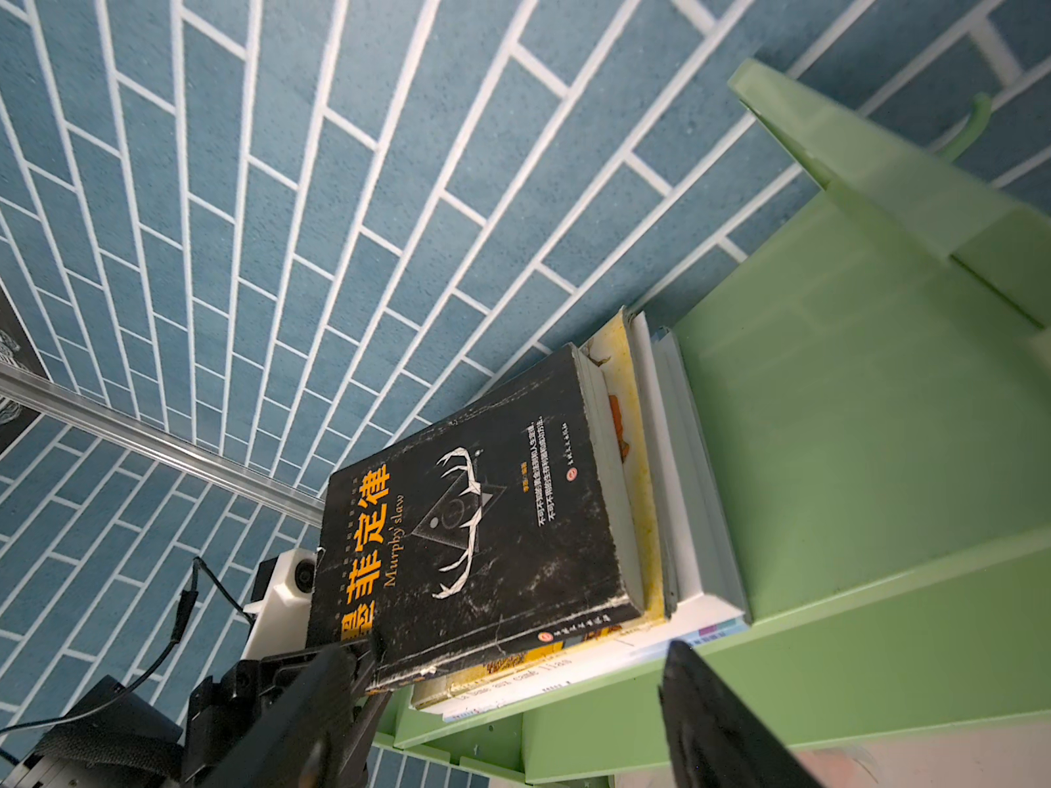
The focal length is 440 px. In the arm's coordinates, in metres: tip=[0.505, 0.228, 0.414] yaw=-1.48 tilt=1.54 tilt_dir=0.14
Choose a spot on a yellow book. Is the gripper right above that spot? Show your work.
Yellow book: pixel (641, 477)
Going straight down, the gripper lands: below the image
Gap right in the image ≈ 0.004 m
Gap up in the image ≈ 0.113 m
Image right, in the arm's axes = (cos(yaw), sin(yaw)) = (cos(-1.48), sin(-1.48)) = (0.091, -0.996)
Image up, in the arm's axes = (-sin(yaw), cos(yaw)) = (0.996, 0.091)
Move = gap right × image right + gap up × image up = 0.004 × (0.091, -0.996) + 0.113 × (0.996, 0.091) = (0.113, 0.006) m
New position = tip + move = (0.505, 0.228) + (0.113, 0.006) = (0.618, 0.234) m
Length of the move = √(0.113² + 0.006²) = 0.113 m
Lined up (within 0.02 m)? 0.113 ≥ 0.02, so no
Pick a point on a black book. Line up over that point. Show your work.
Black book: pixel (469, 538)
Going straight down, the gripper lands: below the image
Gap right in the image ≈ -0.080 m
Gap up in the image ≈ 0.121 m
Image right, in the arm's axes = (cos(yaw), sin(yaw)) = (cos(-1.48), sin(-1.48)) = (0.091, -0.996)
Image up, in the arm's axes = (-sin(yaw), cos(yaw)) = (0.996, 0.091)
Move = gap right × image right + gap up × image up = -0.080 × (0.091, -0.996) + 0.121 × (0.996, 0.091) = (0.113, 0.091) m
New position = tip + move = (0.505, 0.228) + (0.113, 0.091) = (0.618, 0.319) m
Length of the move = √(0.113² + 0.091²) = 0.145 m
Lined up before the move (within 0.02 m)? 0.145 ≥ 0.02, so no
